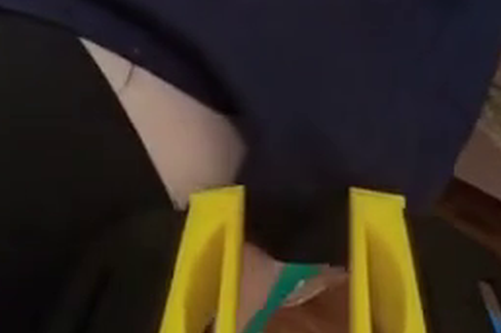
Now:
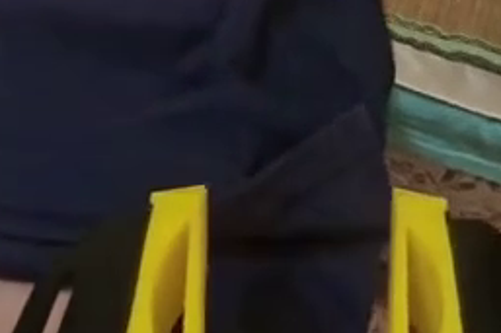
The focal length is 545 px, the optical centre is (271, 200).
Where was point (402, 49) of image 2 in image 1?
out of view
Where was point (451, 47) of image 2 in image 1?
out of view
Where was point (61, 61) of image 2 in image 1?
out of view
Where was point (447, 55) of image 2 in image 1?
out of view
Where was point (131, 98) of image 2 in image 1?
out of view
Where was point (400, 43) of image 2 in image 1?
out of view
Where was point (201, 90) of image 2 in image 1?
out of view
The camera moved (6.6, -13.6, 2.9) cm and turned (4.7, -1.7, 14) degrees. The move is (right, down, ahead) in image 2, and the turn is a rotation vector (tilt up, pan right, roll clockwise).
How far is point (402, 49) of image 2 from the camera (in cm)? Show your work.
Same point in image 1: out of view, so can't triangulate
Depth ≈ 29.4 cm
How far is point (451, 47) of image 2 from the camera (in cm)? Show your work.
Same point in image 1: out of view, so can't triangulate
Depth ≈ 28.9 cm
